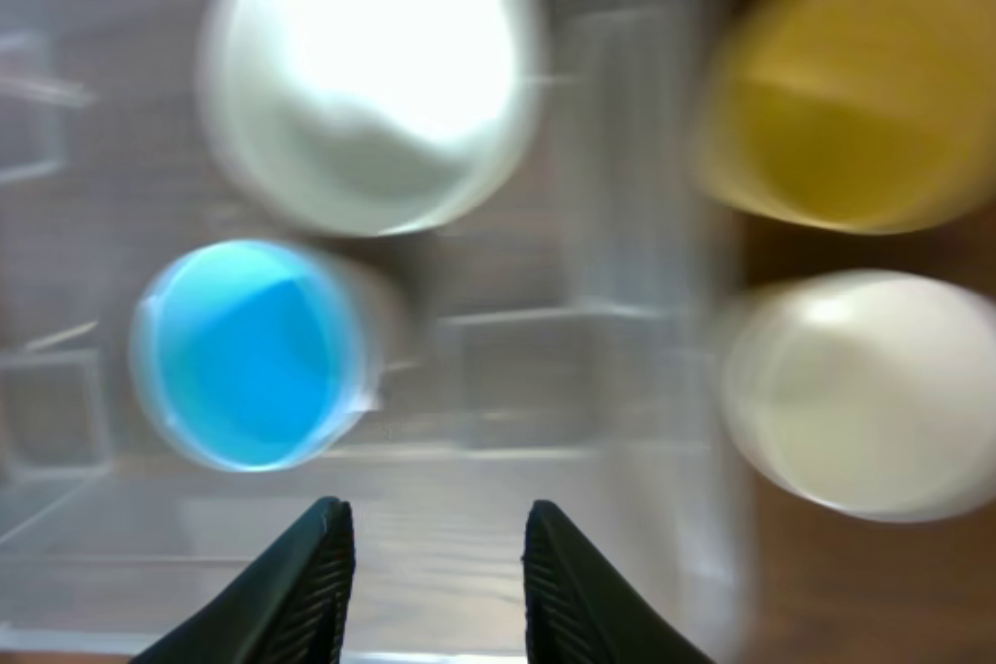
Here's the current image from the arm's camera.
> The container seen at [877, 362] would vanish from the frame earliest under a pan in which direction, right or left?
left
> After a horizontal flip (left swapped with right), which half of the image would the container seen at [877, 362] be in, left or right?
left
